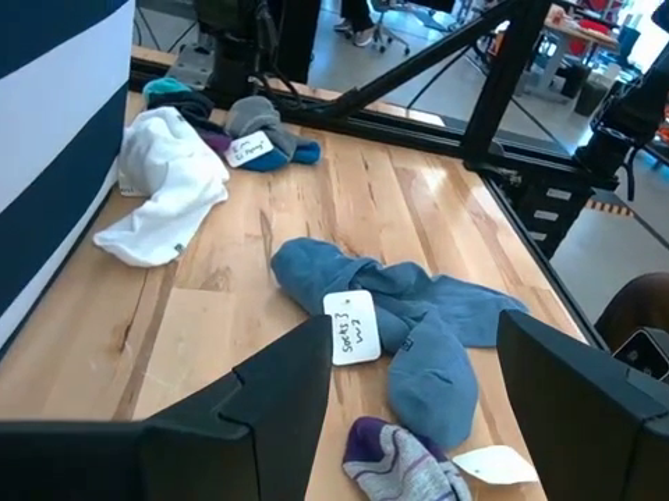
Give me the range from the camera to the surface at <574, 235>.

227.1cm

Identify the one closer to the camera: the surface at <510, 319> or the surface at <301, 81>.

the surface at <510, 319>

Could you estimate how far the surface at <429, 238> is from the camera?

48.2cm

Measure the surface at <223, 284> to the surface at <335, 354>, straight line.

10.5cm

